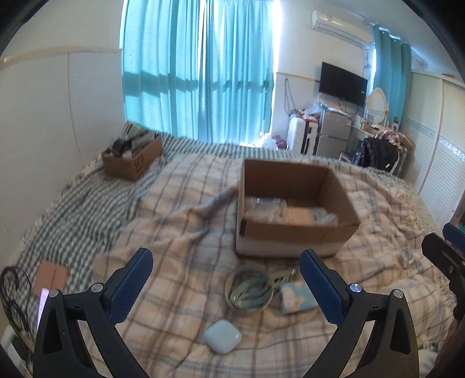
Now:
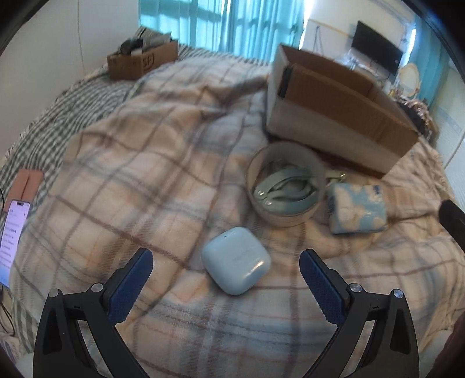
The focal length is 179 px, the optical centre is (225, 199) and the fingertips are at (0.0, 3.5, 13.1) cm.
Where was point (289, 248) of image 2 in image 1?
[254, 326]
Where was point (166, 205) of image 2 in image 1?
[179, 311]
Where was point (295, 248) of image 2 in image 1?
[257, 326]
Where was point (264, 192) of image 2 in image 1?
[236, 296]
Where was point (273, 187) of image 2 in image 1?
[242, 292]
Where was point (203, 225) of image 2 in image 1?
[201, 319]
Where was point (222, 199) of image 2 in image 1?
[211, 303]
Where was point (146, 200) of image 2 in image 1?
[167, 310]
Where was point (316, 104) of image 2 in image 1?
[266, 237]
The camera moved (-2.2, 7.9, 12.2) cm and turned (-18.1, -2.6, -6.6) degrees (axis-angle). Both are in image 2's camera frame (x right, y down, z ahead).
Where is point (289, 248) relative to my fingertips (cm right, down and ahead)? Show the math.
Match in image 1: (254, 326)
Lens distortion: too large to triangulate
Depth by eye ≈ 15.2 cm
Right of the camera ≈ 5.9 cm
Down from the camera ≈ 4.5 cm
From the fingertips = (right, down, depth) − fingertips = (5.9, 4.5, 15.2) − (0.0, 3.5, 13.1) = (5.9, 1.0, 2.1) cm
Between the fingers? no
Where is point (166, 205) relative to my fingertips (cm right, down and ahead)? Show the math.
Match in image 1: (179, 311)
Lens distortion: too large to triangulate
Depth by eye ≈ 15.7 cm
Right of the camera = (x − centre x) × depth / focal length = (166 − 225) × 15.7 / 179 = -5.2 cm
Down from the camera = (y − centre y) × depth / focal length = (205 − 199) × 15.7 / 179 = 0.5 cm
From the fingertips = (right, down, depth) − fingertips = (-5.2, 0.5, 15.7) − (0.0, 3.5, 13.1) = (-5.2, -3.0, 2.6) cm
Between the fingers? no
